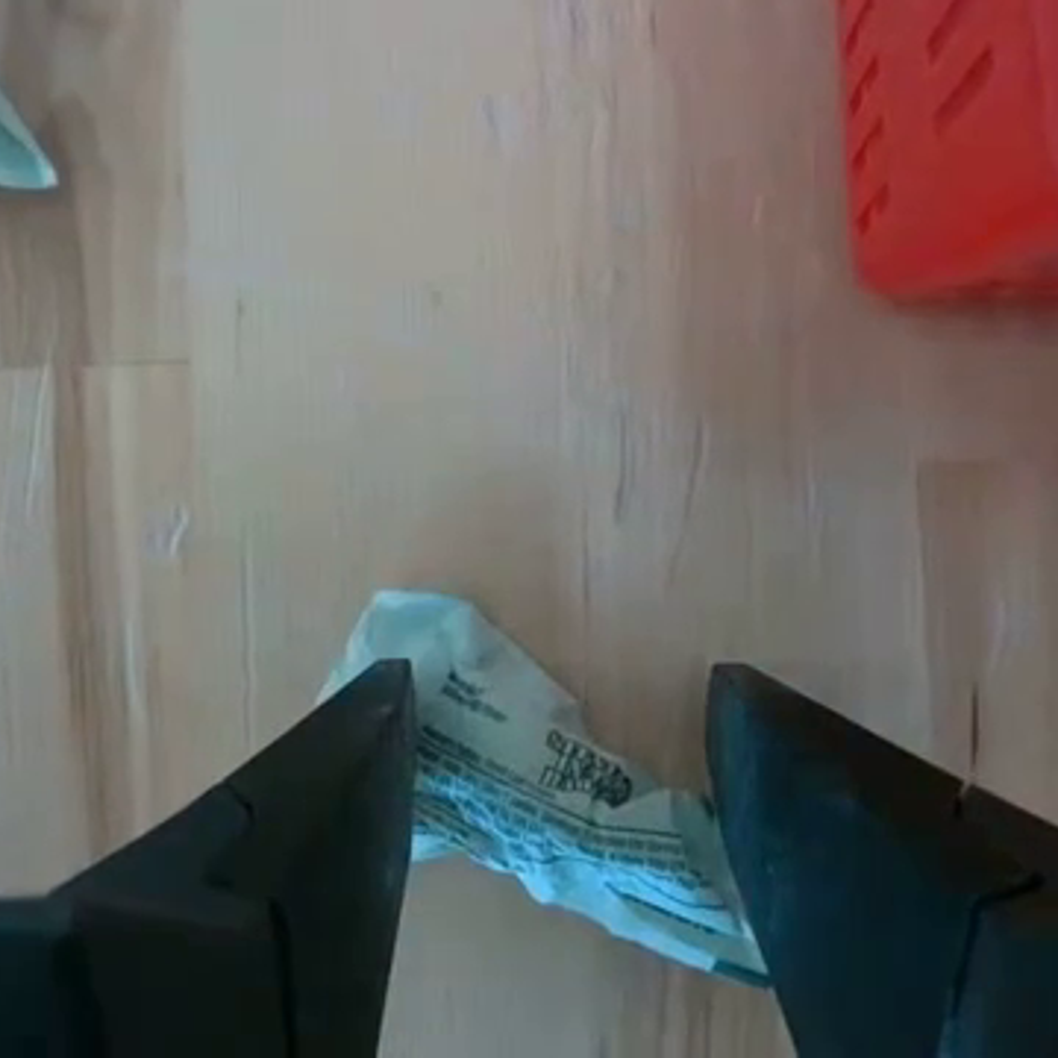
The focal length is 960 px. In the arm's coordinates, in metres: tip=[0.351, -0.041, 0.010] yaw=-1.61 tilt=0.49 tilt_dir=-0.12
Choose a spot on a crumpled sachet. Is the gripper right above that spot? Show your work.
Crumpled sachet: pixel (530, 792)
Spot straight below the gripper: (566, 705)
Gap right in the image ≈ -0.005 m
Gap up in the image ≈ -0.009 m
Image right, in the arm's axes = (cos(yaw), sin(yaw)) = (cos(-1.61), sin(-1.61)) = (-0.039, -0.999)
Image up, in the arm's axes = (-sin(yaw), cos(yaw)) = (0.999, -0.039)
Move = gap right × image right + gap up × image up = -0.005 × (-0.039, -0.999) + (-0.009) × (0.999, -0.039) = (-0.009, 0.005) m
Goal = tip + move = (0.351, -0.041) + (-0.009, 0.005) = (0.342, -0.036) m
Length of the move = √((-0.009)² + 0.005²) = 0.010 m
Lined up (within 0.02 m)? 0.010 < 0.02, so yes
